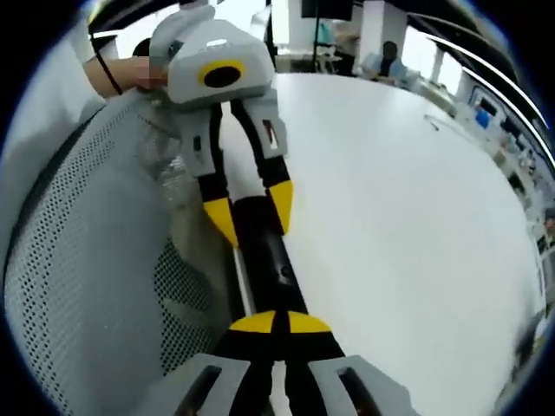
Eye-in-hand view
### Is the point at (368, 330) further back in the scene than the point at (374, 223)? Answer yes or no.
no

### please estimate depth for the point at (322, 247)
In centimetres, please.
16.9 cm

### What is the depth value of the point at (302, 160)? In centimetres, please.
23.6 cm

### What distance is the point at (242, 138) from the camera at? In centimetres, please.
27.1 cm

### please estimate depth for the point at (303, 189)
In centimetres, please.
20.8 cm

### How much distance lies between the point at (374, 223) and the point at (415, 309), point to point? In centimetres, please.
10.5 cm

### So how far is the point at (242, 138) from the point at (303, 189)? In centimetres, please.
14.6 cm

